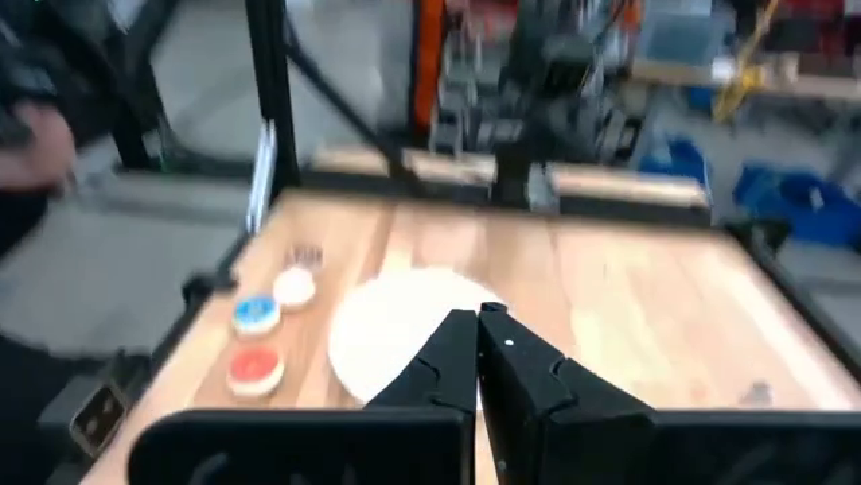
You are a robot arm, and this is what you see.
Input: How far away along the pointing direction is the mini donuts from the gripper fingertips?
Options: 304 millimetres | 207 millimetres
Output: 304 millimetres
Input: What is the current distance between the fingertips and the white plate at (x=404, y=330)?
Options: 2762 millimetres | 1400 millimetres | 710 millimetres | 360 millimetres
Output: 360 millimetres
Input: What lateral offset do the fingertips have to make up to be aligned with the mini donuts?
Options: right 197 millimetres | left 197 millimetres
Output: left 197 millimetres
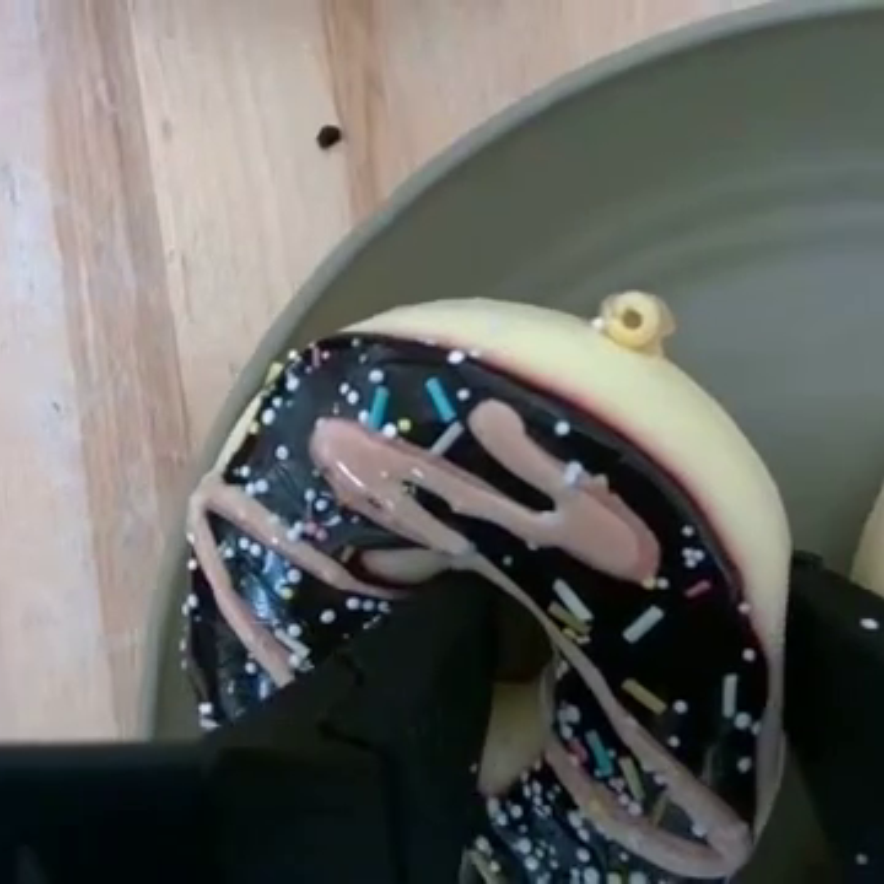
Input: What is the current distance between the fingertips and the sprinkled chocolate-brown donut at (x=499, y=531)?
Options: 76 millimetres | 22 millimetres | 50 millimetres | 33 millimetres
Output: 33 millimetres
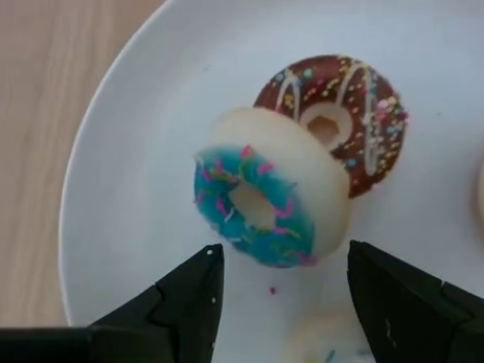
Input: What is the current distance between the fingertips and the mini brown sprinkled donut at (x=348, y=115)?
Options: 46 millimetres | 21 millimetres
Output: 46 millimetres
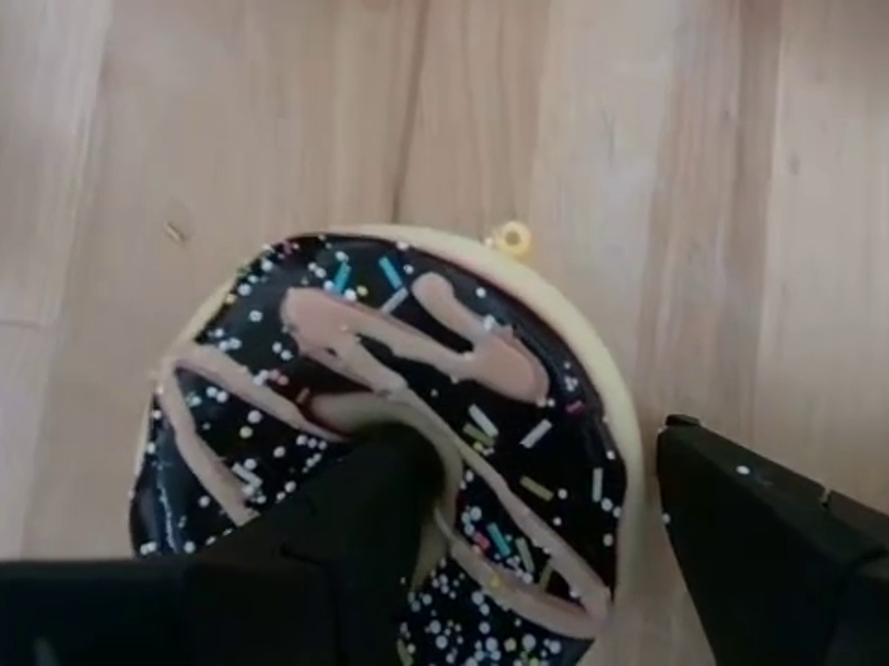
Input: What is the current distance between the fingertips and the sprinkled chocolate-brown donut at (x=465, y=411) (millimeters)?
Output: 28 millimetres.
